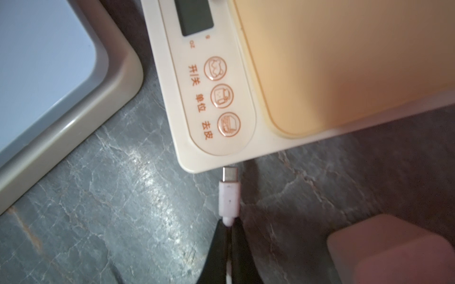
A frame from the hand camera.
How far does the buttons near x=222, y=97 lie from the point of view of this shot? 8.6 cm
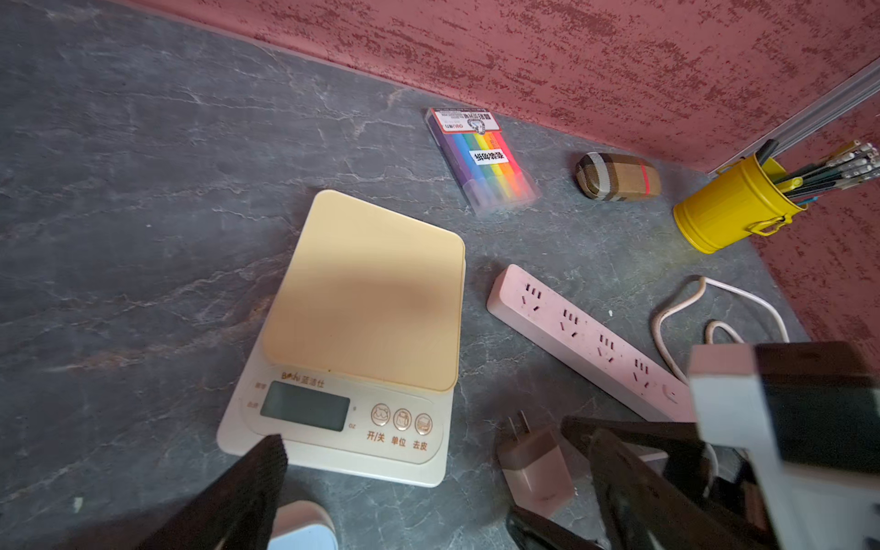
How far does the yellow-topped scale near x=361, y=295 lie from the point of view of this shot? 21.2 cm
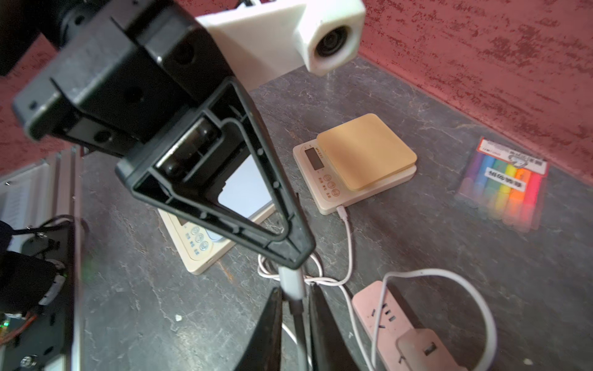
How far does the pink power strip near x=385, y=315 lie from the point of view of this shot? 22.9 cm
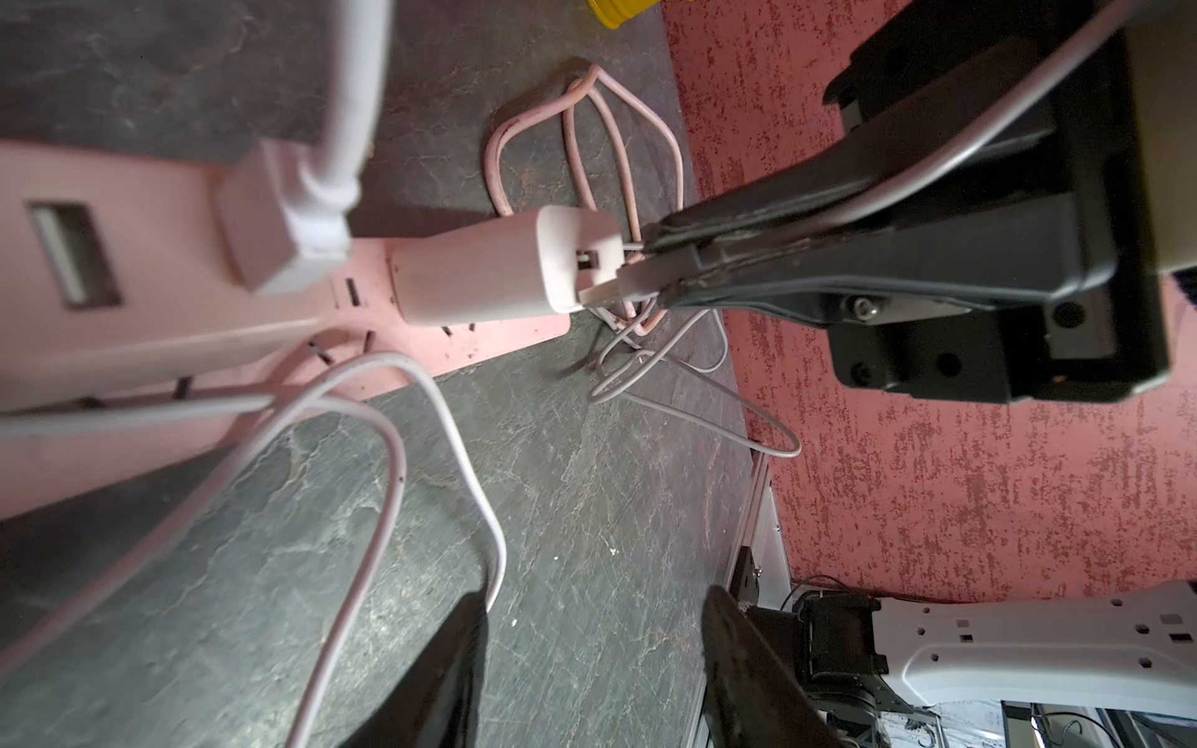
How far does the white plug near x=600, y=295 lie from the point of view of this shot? 11.2 cm
